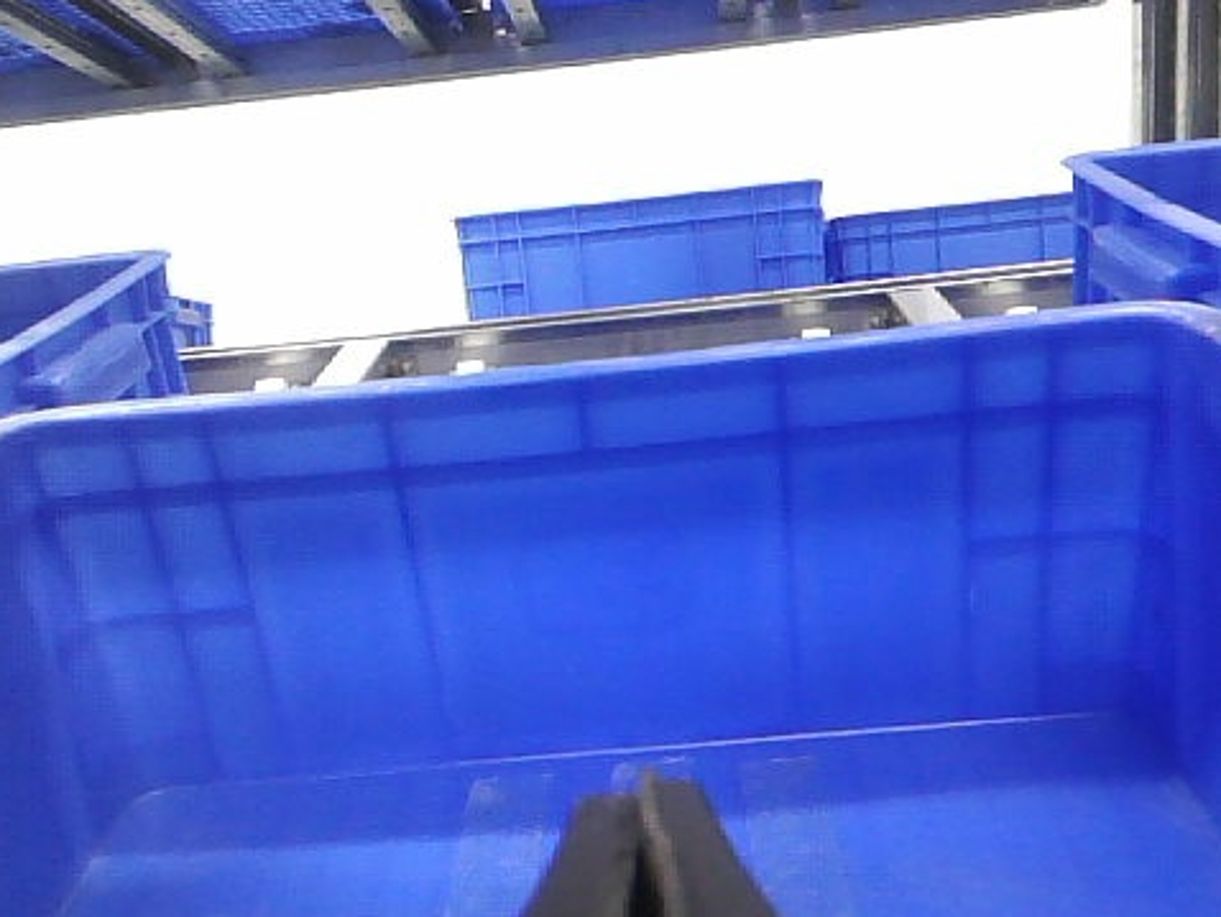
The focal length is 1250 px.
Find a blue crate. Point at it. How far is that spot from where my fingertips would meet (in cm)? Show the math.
Where the fingertips would meet: pixel (647, 885), depth ≈ 11.7 cm
Blue crate: pixel (744, 238), depth ≈ 149.9 cm
Ahead = object depth − fingertip depth = 149.9 − 11.7 = 138.2 cm
Right of the fingertips ≈ 15.1 cm
Down from the fingertips ≈ -39.1 cm
Total distance = √(ahead² + right² + down²) = √(138.2² + 15.1² + (-39.1)²) = 144.4 cm
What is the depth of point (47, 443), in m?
0.45
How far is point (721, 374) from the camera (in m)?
0.44
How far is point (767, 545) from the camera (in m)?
0.46
